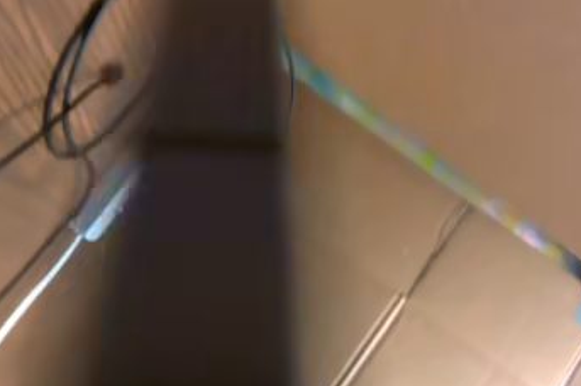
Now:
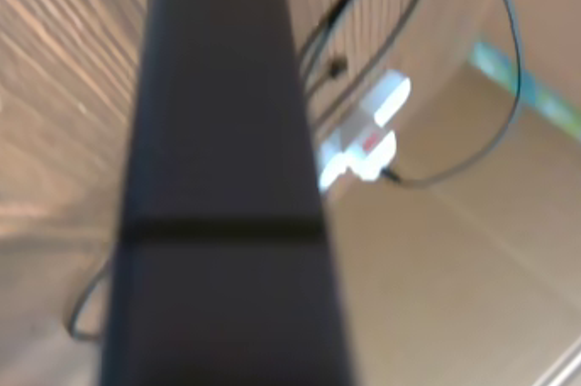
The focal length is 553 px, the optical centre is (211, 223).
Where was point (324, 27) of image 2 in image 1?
[79, 35]
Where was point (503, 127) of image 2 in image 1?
[309, 123]
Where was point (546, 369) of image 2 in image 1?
[360, 339]
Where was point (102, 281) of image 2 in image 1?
out of view
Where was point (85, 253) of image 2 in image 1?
out of view
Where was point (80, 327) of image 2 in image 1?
out of view
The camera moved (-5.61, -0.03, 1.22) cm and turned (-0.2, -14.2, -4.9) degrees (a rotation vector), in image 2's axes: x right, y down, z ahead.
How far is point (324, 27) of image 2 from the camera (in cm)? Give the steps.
In image 1: (79, 35)
Lens distortion: small
Without the rotation = (79, 35) rotated by (0.2, 14.2, 4.9) degrees = (234, 33)
Shift in x = 234 − 324 = -90 px
Pixels from centre = 234 − 211 = 23 px
Depth = (focal length × move right − pixels from centre × move ahead) / shift = (553 × (-5.61) − 23 × 1.22) / (-90) = (-3102.33 − 28.06) / (-90) = -3130.39 / (-90) = 34.8 cm
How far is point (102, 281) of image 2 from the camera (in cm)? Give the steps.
In image 1: out of view, so can't triangulate
Estimated depth ≈ 37.3 cm
